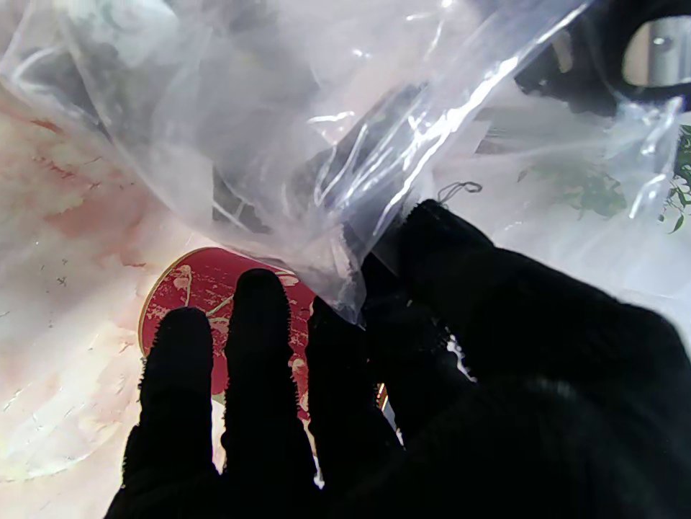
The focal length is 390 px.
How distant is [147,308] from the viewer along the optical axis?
0.270 meters

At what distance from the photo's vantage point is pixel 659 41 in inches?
3.62

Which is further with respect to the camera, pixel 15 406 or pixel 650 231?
pixel 650 231

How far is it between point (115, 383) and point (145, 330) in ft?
0.136

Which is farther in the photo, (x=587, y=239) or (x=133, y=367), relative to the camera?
(x=587, y=239)

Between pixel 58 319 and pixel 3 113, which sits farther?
pixel 58 319

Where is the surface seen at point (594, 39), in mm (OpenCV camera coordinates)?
(63, -56, 100)

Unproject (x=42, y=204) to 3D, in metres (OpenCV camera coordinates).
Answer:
(-0.154, -0.028, 0.195)

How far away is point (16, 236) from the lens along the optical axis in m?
0.189

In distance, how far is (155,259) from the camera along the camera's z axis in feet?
0.884

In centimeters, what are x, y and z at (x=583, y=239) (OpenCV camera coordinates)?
(32.9, -2.8, 54.9)

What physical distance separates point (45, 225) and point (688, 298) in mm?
621

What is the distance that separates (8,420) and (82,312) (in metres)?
0.066

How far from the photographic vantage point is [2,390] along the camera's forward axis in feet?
0.666

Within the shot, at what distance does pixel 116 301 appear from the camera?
0.252 m

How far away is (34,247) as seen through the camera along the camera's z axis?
0.198 meters

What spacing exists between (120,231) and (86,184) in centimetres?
3.6

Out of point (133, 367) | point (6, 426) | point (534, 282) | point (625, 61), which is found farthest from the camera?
point (133, 367)

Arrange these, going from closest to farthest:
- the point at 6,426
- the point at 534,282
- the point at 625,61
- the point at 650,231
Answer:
the point at 534,282
the point at 625,61
the point at 6,426
the point at 650,231

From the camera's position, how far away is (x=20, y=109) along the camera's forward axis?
0.175m

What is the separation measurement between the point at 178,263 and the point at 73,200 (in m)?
0.085

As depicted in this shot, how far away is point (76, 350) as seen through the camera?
235 millimetres

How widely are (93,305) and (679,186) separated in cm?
74.0
